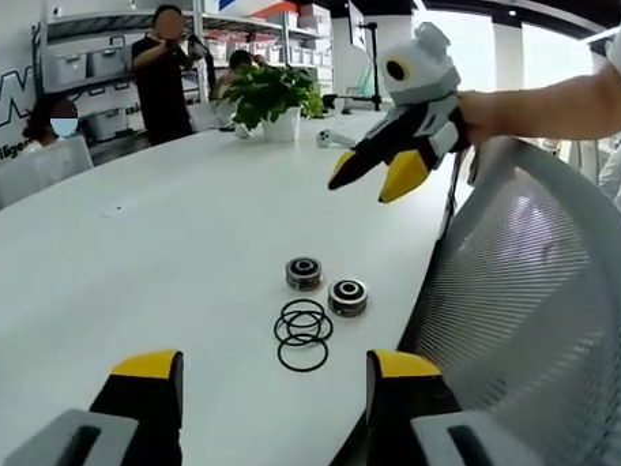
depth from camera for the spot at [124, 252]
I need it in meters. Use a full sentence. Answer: The camera is separated from the spot at [124, 252] by 0.382 meters.
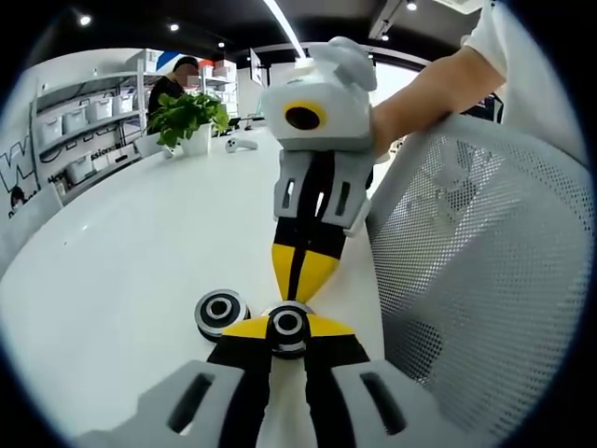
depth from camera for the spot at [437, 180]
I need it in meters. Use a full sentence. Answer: The camera is separated from the spot at [437, 180] by 0.186 meters.
